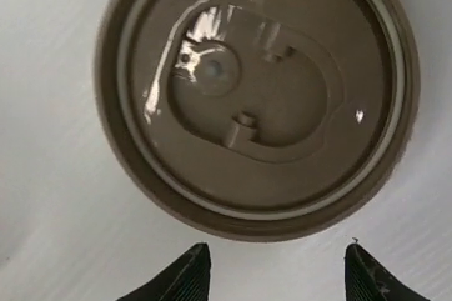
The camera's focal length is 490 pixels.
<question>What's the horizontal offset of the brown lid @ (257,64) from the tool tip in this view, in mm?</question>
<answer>The lateral offset of the brown lid @ (257,64) from the gripper fingertips is 7 mm to the left.</answer>
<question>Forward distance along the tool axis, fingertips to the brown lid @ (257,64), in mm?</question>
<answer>Measured along the approach axis, the fingertips are short of the brown lid @ (257,64) by 66 mm.</answer>
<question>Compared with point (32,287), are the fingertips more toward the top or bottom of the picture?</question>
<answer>The fingertips are closer to the top edge than point (32,287).</answer>
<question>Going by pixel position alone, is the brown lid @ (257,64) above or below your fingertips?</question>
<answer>In the image, the brown lid @ (257,64) is above the fingertips.</answer>
